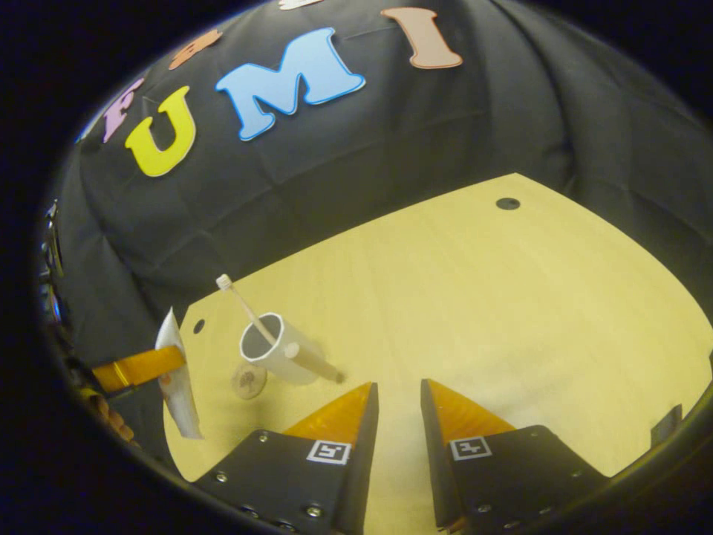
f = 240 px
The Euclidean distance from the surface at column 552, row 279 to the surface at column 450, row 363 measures 205 millimeters.
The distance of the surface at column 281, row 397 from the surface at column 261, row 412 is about 50 millimeters.
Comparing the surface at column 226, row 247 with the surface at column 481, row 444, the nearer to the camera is the surface at column 481, row 444.
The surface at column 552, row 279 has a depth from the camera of 268 millimeters.
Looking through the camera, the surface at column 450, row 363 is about 251 millimeters away.
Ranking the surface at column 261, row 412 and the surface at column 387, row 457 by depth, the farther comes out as the surface at column 261, row 412.
